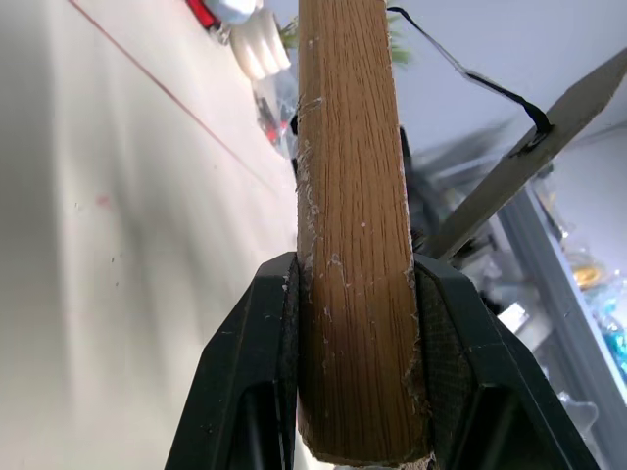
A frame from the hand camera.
From where the picture was taken, the surface at x=256, y=39 is about 596 mm away.
The distance between the lens and the surface at x=148, y=104 is 291 mm.
The z-distance from the camera to the surface at x=485, y=317 is 67 mm.
Measured in 3D, the distance from the surface at x=200, y=166 to the surface at x=356, y=142 is 277 mm.
Looking through the camera, the surface at x=295, y=283 is about 85 mm away.
Ranking the surface at x=453, y=327 and the surface at x=200, y=166 by depth, the farther comes out as the surface at x=200, y=166.
Looking through the camera, the surface at x=356, y=142 is about 97 mm away.
